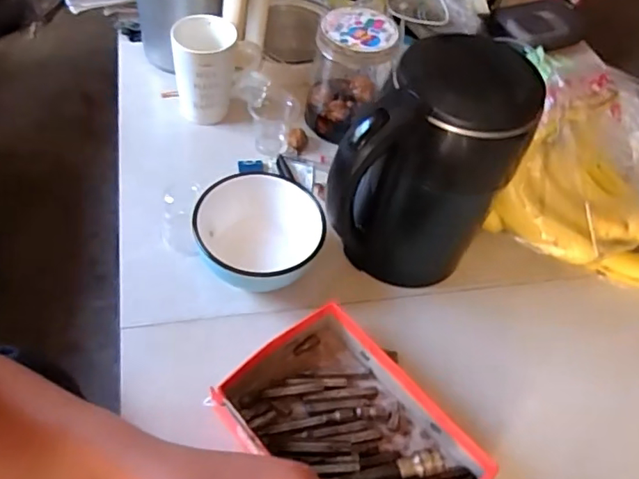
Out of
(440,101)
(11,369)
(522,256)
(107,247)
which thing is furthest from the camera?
(107,247)

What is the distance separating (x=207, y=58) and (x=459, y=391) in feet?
1.557

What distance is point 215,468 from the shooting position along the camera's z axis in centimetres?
26.0

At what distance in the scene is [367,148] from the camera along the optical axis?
461mm

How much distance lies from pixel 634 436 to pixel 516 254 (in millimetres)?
216

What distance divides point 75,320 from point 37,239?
206 millimetres

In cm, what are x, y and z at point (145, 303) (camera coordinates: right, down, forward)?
(-19.0, 6.9, 57.3)

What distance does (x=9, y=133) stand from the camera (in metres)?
1.325

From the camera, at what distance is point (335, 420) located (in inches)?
20.23

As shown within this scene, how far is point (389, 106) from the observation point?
1.481 ft

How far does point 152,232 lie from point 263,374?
215 mm

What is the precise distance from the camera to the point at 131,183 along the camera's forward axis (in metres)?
0.641

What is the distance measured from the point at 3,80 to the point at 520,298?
1451 mm

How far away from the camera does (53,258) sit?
107.1cm

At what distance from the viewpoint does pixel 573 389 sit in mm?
580

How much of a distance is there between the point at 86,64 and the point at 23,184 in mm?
494

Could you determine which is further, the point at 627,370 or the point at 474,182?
the point at 627,370

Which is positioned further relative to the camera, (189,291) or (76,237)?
(76,237)

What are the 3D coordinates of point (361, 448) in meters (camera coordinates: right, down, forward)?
(0.036, 0.190, 0.506)

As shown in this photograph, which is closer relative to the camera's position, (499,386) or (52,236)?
(499,386)

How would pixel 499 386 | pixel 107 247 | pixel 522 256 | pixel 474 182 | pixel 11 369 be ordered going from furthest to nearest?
pixel 107 247
pixel 522 256
pixel 499 386
pixel 474 182
pixel 11 369

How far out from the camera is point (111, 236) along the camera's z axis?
43.79 inches

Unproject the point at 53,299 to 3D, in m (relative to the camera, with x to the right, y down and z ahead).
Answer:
(-0.532, 0.122, 1.037)
